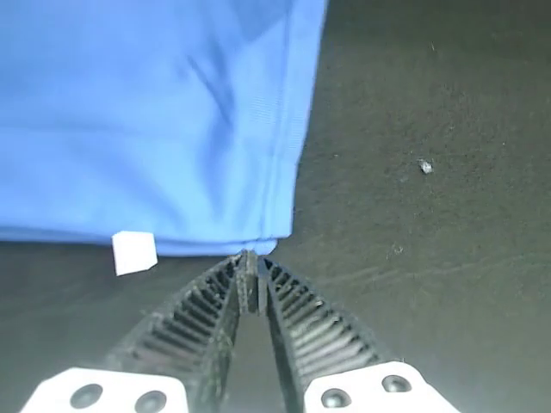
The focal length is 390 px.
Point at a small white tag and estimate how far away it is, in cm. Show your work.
Pixel: (133, 252)
Edges: (132, 231), (137, 271)
Span in the image = sqrt((137 - 132)^2 + (271 - 231)^2) = 40 px
True span ≈ 2.0 cm
Depth = focal length * true span / span in the image = 390 * 2.0 / 40 = 19.5 cm
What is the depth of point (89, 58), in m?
0.188
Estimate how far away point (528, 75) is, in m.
0.274
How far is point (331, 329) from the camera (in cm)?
9.4
